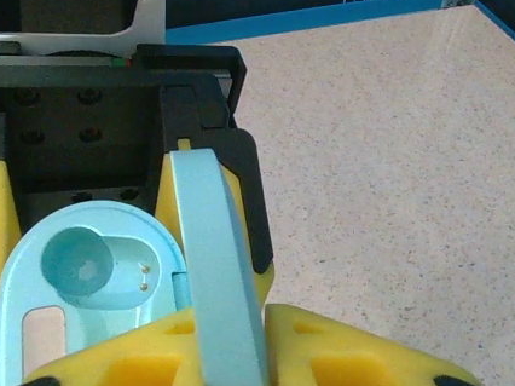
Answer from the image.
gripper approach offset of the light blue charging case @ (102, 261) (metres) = 0.017
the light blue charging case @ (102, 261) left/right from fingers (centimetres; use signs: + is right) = -3.2
